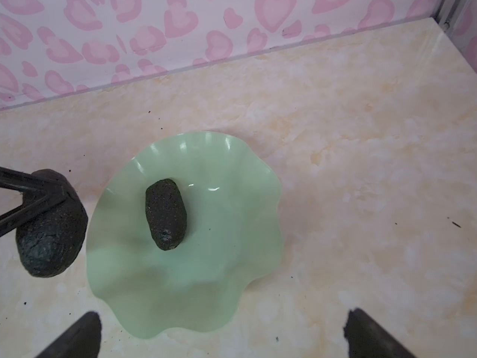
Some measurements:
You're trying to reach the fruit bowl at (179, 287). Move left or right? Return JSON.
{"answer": "left"}

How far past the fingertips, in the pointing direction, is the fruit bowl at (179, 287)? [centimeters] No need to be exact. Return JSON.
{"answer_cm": 15}

